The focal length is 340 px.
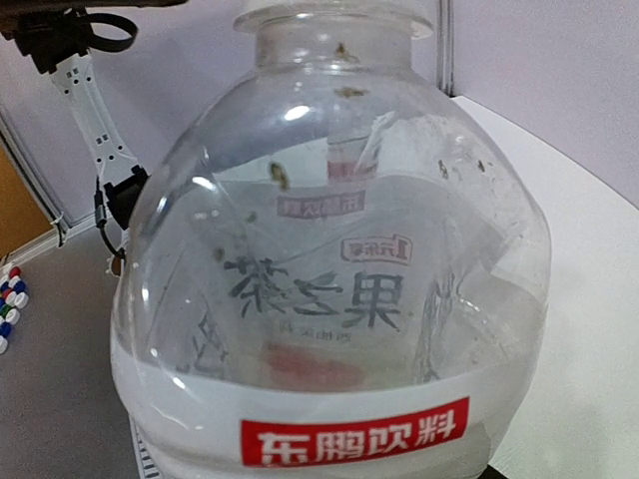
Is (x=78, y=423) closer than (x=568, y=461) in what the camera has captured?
No

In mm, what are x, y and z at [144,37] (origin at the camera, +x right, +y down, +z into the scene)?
(-301, -364, 494)

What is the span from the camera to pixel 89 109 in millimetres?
365

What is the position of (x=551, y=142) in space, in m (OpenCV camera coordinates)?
(0.502, -0.204, 0.580)

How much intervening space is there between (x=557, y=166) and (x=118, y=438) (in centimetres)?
81.4

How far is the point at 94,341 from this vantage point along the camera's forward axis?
0.439 metres

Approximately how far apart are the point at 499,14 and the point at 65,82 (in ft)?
2.549

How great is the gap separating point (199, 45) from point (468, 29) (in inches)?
23.26

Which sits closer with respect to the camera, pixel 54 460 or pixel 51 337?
pixel 54 460

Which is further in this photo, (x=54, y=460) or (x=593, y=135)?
(x=593, y=135)

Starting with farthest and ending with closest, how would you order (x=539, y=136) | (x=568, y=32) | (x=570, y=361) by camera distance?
(x=539, y=136), (x=568, y=32), (x=570, y=361)

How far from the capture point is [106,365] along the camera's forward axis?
0.407 m

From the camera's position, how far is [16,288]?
21.34 inches

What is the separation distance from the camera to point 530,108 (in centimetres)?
59.3

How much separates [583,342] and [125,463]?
1.814ft

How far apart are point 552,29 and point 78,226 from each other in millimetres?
1071

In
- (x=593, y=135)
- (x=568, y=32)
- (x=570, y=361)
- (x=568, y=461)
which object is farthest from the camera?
(x=593, y=135)

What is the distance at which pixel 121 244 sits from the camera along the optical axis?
579mm

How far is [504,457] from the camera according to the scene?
0.809 feet

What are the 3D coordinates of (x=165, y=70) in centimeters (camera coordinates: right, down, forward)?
(-27.4, -31.7, 55.0)

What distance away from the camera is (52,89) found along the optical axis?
49.7cm

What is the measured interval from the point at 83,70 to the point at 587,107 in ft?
2.659

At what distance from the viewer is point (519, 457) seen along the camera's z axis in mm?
241
